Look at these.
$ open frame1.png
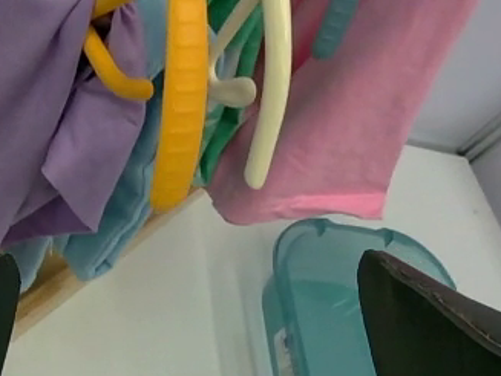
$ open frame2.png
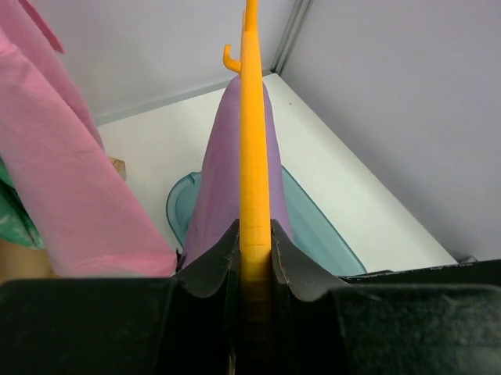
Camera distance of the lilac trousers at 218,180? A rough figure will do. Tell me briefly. The camera sees the lilac trousers at 218,180 at a depth of 21 centimeters.
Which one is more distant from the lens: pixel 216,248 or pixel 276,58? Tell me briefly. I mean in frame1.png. As for pixel 216,248 and pixel 276,58, the farther away is pixel 216,248.
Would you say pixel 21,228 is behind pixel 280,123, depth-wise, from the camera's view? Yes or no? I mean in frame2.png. no
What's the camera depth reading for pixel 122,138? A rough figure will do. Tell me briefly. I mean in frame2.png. Measured from the camera, pixel 122,138 is 65 centimeters away.
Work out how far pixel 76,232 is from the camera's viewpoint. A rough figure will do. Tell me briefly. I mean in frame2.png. Along the camera's viewing axis, pixel 76,232 is 22 centimeters out.
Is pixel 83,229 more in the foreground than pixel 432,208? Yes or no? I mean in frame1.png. yes
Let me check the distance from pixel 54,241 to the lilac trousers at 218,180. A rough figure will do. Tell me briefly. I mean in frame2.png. A string stretched from pixel 54,241 to the lilac trousers at 218,180 would measure 13 centimeters.
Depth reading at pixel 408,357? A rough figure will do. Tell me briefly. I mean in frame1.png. Measured from the camera, pixel 408,357 is 12 centimeters away.
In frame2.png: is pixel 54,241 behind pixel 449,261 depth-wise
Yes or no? no
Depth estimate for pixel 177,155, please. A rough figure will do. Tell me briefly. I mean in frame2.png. The camera sees pixel 177,155 at a depth of 66 centimeters.
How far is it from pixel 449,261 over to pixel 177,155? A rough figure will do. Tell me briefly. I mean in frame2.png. The distance from pixel 449,261 to pixel 177,155 is 67 centimeters.
